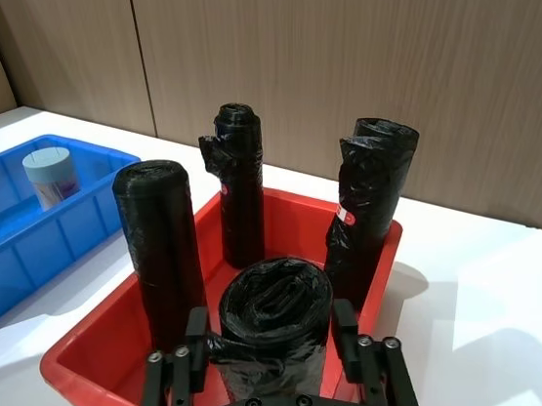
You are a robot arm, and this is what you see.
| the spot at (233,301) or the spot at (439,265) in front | The spot at (233,301) |
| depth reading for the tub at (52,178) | 41.6 cm |
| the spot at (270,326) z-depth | 14.0 cm |
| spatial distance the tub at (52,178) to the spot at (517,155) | 50.7 cm |
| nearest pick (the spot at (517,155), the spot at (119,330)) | The spot at (119,330) |
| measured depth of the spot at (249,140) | 31.7 cm |
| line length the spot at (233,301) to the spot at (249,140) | 19.3 cm |
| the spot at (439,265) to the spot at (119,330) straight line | 30.9 cm |
